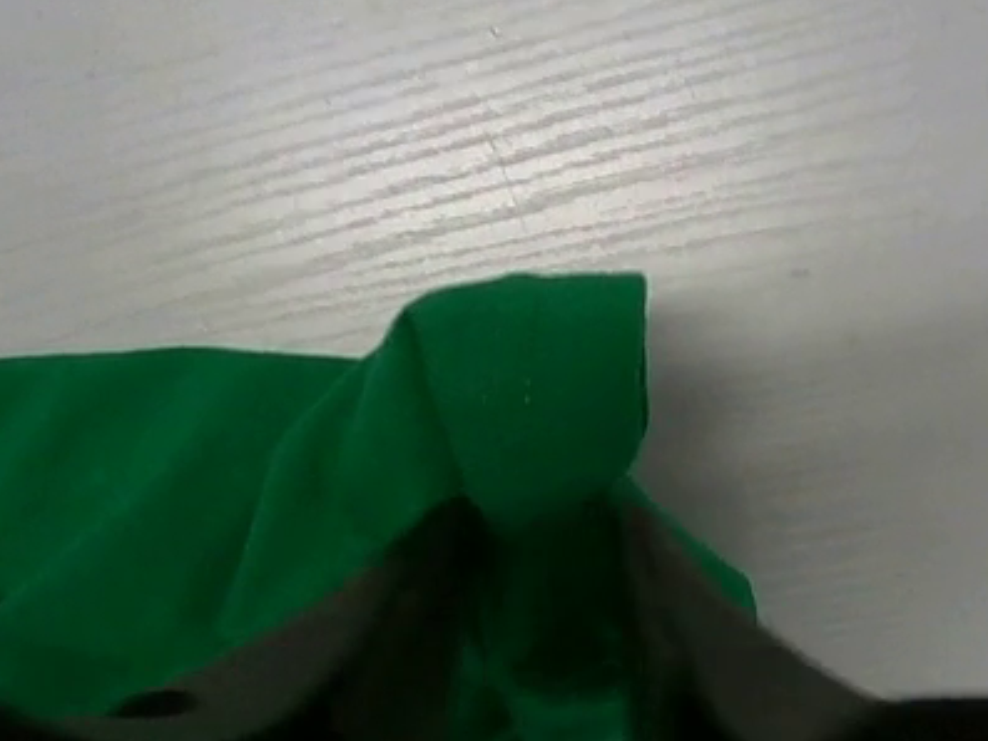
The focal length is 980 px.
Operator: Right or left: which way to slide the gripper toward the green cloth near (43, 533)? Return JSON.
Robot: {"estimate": "left"}
